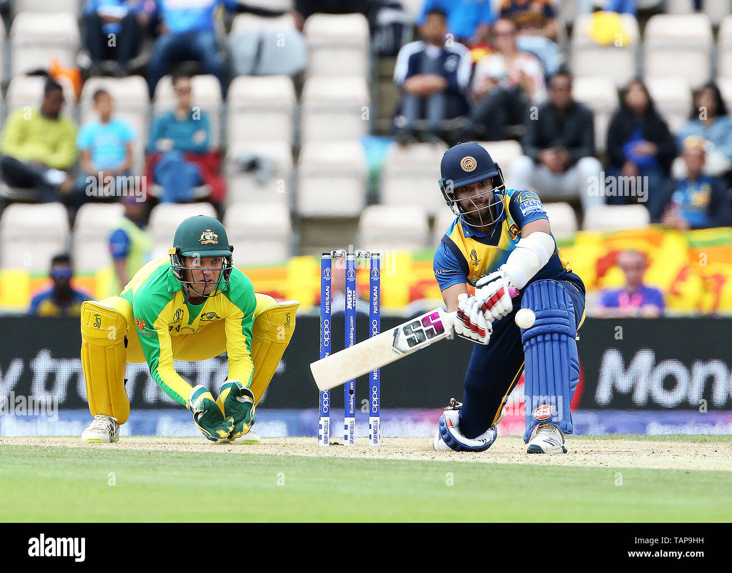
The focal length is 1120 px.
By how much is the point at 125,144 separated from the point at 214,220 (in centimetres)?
486

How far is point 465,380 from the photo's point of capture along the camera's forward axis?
6551mm

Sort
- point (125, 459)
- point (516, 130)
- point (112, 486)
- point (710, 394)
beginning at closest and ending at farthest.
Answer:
point (112, 486), point (125, 459), point (710, 394), point (516, 130)

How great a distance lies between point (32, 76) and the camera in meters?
11.6

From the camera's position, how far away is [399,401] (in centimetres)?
838

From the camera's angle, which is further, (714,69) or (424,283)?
(714,69)

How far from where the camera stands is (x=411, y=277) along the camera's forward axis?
9008 millimetres

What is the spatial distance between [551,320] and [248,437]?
2129mm

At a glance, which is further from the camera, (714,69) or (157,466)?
(714,69)

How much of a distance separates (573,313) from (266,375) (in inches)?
84.0

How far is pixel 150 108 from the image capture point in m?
11.5

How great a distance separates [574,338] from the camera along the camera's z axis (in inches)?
228

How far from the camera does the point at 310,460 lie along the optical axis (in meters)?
5.65

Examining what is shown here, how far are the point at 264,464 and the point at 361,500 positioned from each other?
1269 mm

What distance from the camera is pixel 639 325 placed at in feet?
27.1

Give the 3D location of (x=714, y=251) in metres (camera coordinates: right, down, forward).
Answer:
(2.80, -0.28, 9.00)

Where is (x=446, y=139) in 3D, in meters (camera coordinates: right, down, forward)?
(0.78, -1.42, 10.88)

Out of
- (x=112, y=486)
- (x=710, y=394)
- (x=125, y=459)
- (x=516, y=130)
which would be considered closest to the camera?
(x=112, y=486)

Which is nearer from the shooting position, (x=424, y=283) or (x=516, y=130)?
(x=424, y=283)

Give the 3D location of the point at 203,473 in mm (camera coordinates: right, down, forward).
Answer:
(-733, 844, 5051)

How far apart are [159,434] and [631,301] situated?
3840mm

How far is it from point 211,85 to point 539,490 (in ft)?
25.9
